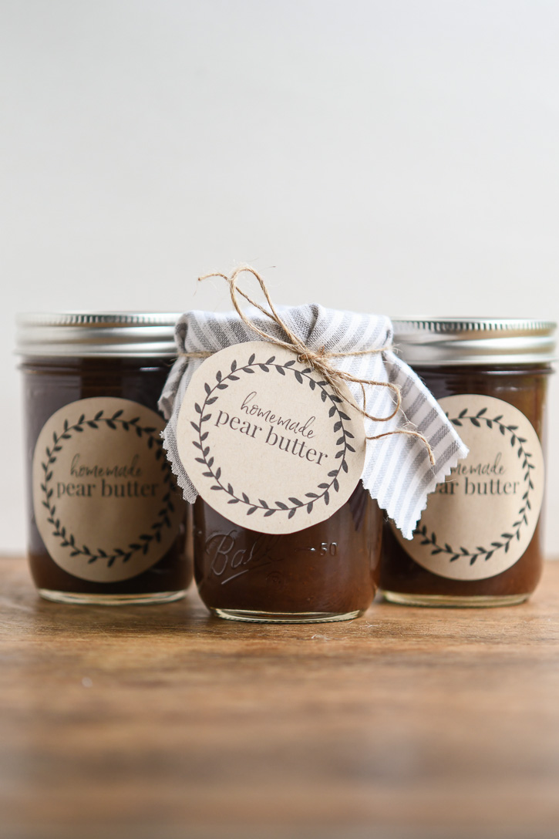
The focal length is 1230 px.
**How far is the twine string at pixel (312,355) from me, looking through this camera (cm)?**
Around 48.2cm

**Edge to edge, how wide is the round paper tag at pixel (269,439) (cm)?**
Around 7.8cm

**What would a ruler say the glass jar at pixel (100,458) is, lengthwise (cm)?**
Around 12.8cm

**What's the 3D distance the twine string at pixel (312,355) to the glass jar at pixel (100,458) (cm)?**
Around 11.5cm

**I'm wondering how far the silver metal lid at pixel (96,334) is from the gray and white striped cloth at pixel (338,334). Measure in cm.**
Around 11.1cm

